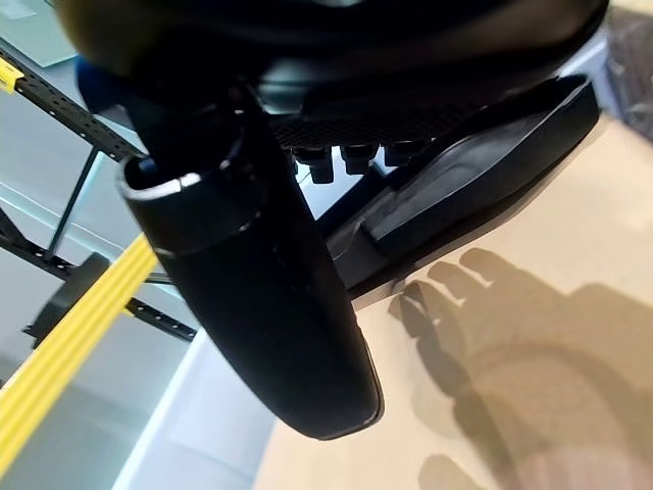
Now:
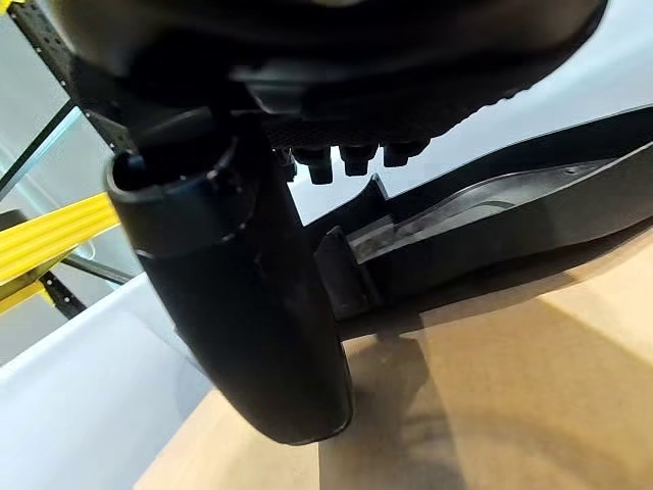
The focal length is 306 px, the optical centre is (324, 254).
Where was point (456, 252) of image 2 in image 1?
[441, 234]
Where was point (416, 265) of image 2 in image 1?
[421, 246]
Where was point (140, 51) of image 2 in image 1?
on the gripper
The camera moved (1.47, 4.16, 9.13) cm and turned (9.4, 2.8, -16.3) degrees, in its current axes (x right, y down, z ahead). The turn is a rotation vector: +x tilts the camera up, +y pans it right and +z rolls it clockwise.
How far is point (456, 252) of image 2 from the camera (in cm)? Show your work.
In image 1: (441, 234)
Lens distortion: small
Corrected for the turn = (441, 234) rotated by (-9.4, -2.8, 16.3) degrees = (419, 315)
Disparity in y = 315 − 252 = 63 px
Pixels from centre = 315 − 254 = 61 px
Depth = (focal length × move down − pixels from centre × move ahead) / disparity = (306 × 4.16 − 61 × 9.13) / 63 = (1272.96 − 556.93) / 63 = 716.03 / 63 = 11.4 cm
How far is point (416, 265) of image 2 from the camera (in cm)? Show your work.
In image 1: (421, 246)
Lens distortion: small
Corrected for the turn = (421, 246) rotated by (-9.4, -2.8, 16.3) degrees = (398, 321)
Disparity in y = 321 − 265 = 56 px
Pixels from centre = 321 − 254 = 67 px
Depth = (focal length × move down − pixels from centre × move ahead) / disparity = (306 × 4.16 − 67 × 9.13) / 56 = (1272.96 − 611.71) / 56 = 661.25 / 56 = 11.8 cm
